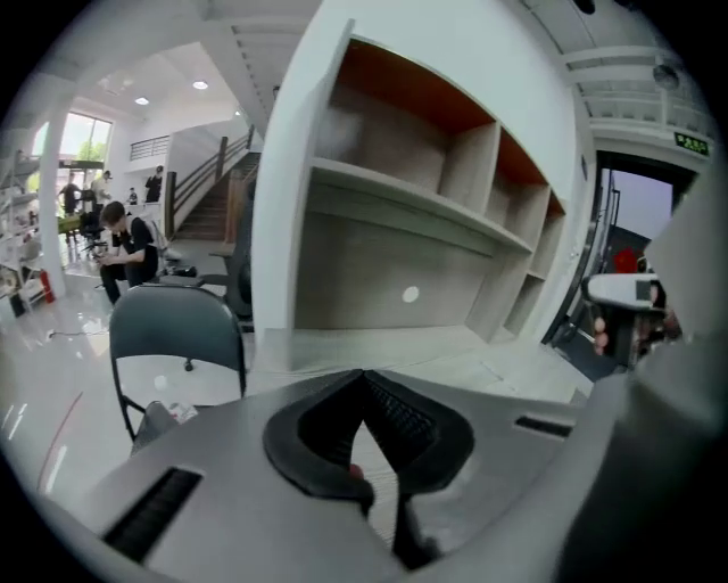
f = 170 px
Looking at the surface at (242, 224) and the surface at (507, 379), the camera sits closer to the surface at (507, 379).
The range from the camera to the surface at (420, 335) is 0.498 m.
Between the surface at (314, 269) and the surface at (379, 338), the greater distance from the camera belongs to the surface at (379, 338).
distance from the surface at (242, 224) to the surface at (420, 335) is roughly 0.921 m
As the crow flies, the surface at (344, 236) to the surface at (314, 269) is 0.095 m.
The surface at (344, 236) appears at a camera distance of 0.349 m.
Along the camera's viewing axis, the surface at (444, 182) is 0.354 m out.
